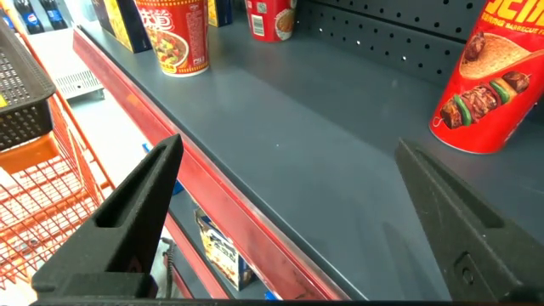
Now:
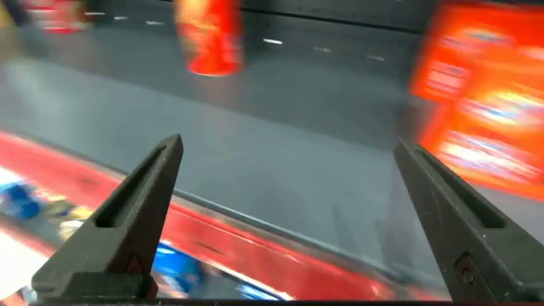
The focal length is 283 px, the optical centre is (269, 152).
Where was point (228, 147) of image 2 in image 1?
hidden
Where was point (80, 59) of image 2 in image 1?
[284, 76]
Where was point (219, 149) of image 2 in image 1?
hidden
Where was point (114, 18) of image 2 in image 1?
[319, 30]
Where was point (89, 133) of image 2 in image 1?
[310, 192]
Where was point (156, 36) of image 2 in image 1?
[363, 64]
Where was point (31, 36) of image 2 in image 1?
[232, 39]
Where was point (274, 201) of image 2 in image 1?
out of view
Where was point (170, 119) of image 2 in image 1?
[407, 203]
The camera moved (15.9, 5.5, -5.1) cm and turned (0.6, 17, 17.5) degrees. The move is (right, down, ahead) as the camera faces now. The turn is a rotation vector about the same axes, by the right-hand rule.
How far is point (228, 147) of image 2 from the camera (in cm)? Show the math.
In image 1: hidden, so can't triangulate
Estimated depth ≈ 27.9 cm
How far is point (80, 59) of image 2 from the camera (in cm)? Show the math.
In image 1: (284, 76)
Lens distortion: small
Without the rotation = (284, 76) rotated by (-0.6, -17, -17.5) degrees = (176, 88)
Shift in x = 176 − 80 = 96 px
Pixels from centre = 176 − 269 = -93 px
Depth = (focal length × move right − pixels from centre × move ahead) ÷ shift = (283 × 15.9 − (-93) × (-5.1)) ÷ 96 = (4499.7 − 474.3) ÷ 96 = 4025.4 ÷ 96 = 41.9 cm
